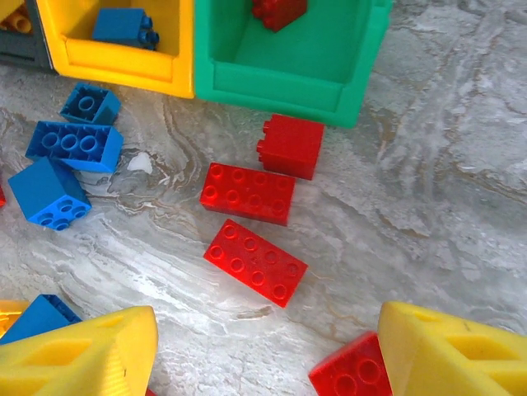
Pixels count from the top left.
**With depth held fixed, what translation aligns the gripper with the green bin at pixel 288,91?**
0.6 in right and 1.7 in up.

**From the camera's perspective on the wrist, up or down to point at the yellow bin at pixel 123,70?**
Shift up, then it points at the yellow bin at pixel 123,70.

**Along the gripper's pointing direction, would the yellow bin at pixel 123,70 lie beyond a 20 in advance?**
no

**What's the approach distance from the fingertips to the green bin at pixel 288,91?**
6.6 in forward.

**Compute the lateral displacement of the yellow bin at pixel 123,70 from the center of the fingertips.**
About 4.3 in left.

